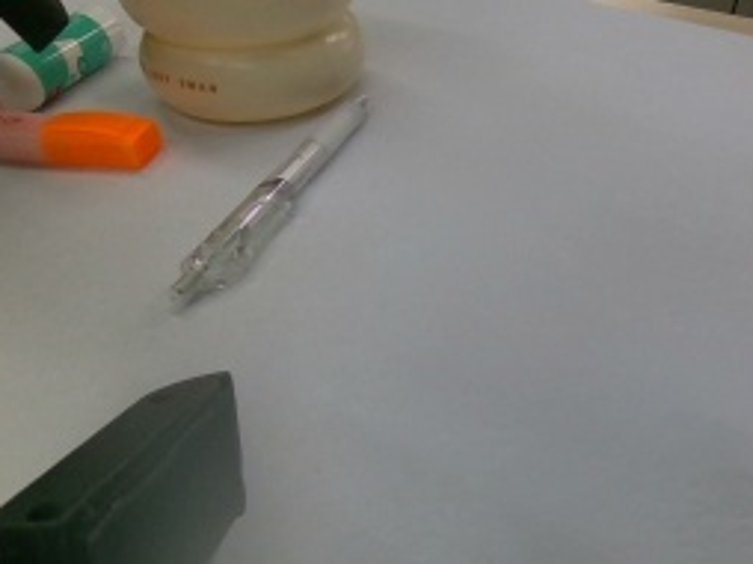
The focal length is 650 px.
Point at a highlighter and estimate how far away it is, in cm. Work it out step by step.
Location: (75, 141)
Opposite edges: (9, 162), (11, 115)
Size in pixels = √((11 − 9)² + (162 − 115)²) = 47 px
True size ≈ 2.0 cm
Depth = focal length × true size ÷ size in pixels = 650 × 2.0 ÷ 47 = 27.7 cm
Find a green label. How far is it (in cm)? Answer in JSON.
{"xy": [75, 54], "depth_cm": 31.3}
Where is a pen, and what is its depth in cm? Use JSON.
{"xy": [214, 265], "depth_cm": 20.2}
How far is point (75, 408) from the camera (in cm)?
16.8
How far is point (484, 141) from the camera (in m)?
0.273
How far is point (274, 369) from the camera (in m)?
0.178
